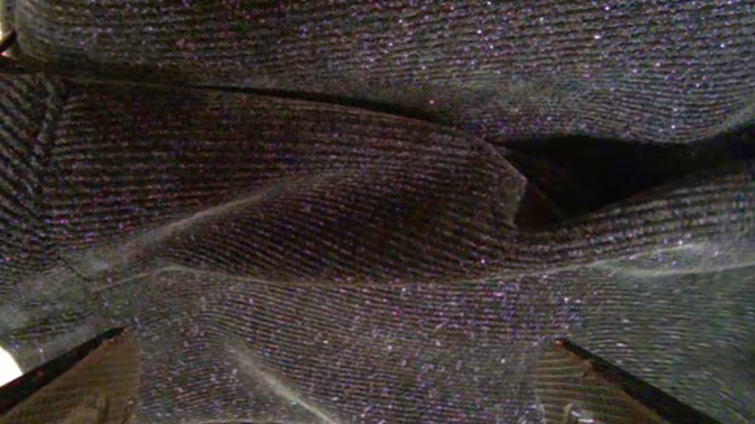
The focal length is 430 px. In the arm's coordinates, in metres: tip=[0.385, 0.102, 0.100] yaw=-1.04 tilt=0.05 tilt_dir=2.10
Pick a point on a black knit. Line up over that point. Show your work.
Black knit: pixel (339, 204)
Spot straight below the gripper: (344, 270)
Error right in the image ≈ -0.001 m
Error up in the image ≈ 0.022 m
Image right, in the arm's axes = (cos(yaw), sin(yaw)) = (cos(-1.04), sin(-1.04)) = (0.506, -0.862)
Image up, in the arm's axes = (-sin(yaw), cos(yaw)) = (0.862, 0.506)
Move = error right × image right + error up × image up = -0.001 × (0.506, -0.862) + 0.022 × (0.862, 0.506) = (0.018, 0.012) m
Target = tip + move = (0.385, 0.102) + (0.018, 0.012) = (0.403, 0.114) m
Distance to move = √(0.018² + 0.012²) = 0.022 m
Lined up before the move (within 0.02 m)? 0.022 ≥ 0.02, so no
